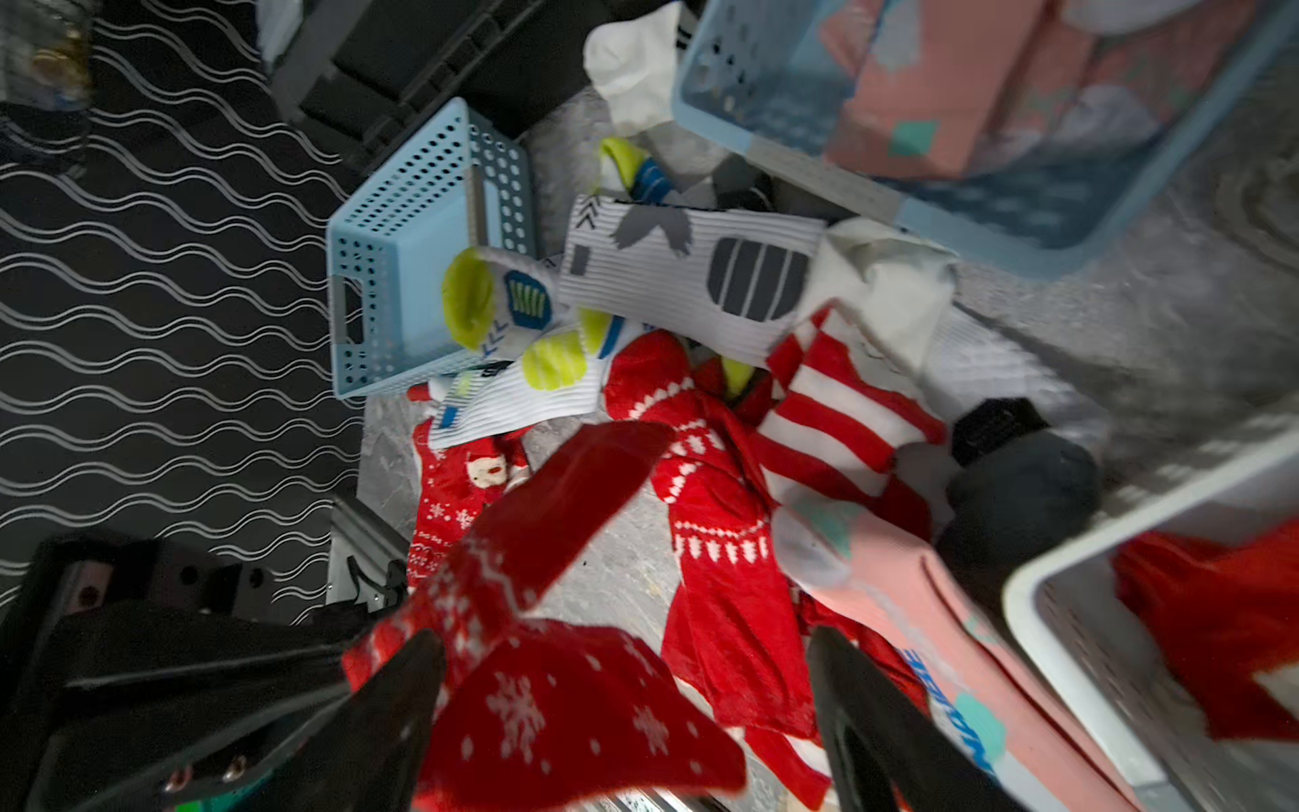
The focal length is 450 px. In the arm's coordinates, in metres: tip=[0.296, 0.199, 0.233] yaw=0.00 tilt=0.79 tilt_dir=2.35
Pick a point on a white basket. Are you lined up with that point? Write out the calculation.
White basket: at (1134, 731)
Spot straight below the gripper: (817, 526)
Offset right in the picture ≈ 0.102 m
Offset up in the picture ≈ -0.048 m
Picture right, in the arm's axes = (cos(yaw), sin(yaw)) = (cos(0.00), sin(0.00)) = (1.000, 0.000)
Picture up, in the arm's axes = (-sin(yaw), cos(yaw)) = (0.000, 1.000)
Move = offset right × picture right + offset up × picture up = 0.102 × (1.000, 0.000) + (-0.048) × (0.000, 1.000) = (0.102, -0.048) m
New position = tip + move = (0.296, 0.199) + (0.102, -0.048) = (0.398, 0.151) m
Length of the move = √(0.102² + (-0.048)²) = 0.113 m
Lined up (within 0.02 m)? 0.113 ≥ 0.02, so no
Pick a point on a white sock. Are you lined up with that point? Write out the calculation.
White sock: at (705, 275)
Spot straight below the gripper: (817, 526)
Offset right in the picture ≈ -0.066 m
Offset up in the picture ≈ 0.133 m
Picture right, in the arm's axes = (cos(yaw), sin(yaw)) = (cos(0.00), sin(0.00)) = (1.000, 0.000)
Picture up, in the arm's axes = (-sin(yaw), cos(yaw)) = (0.000, 1.000)
Move = offset right × picture right + offset up × picture up = -0.066 × (1.000, 0.000) + 0.133 × (0.000, 1.000) = (-0.066, 0.133) m
New position = tip + move = (0.296, 0.199) + (-0.066, 0.133) = (0.230, 0.332) m
Length of the move = √((-0.066)² + 0.133²) = 0.148 m
Lined up (within 0.02 m)? 0.148 ≥ 0.02, so no
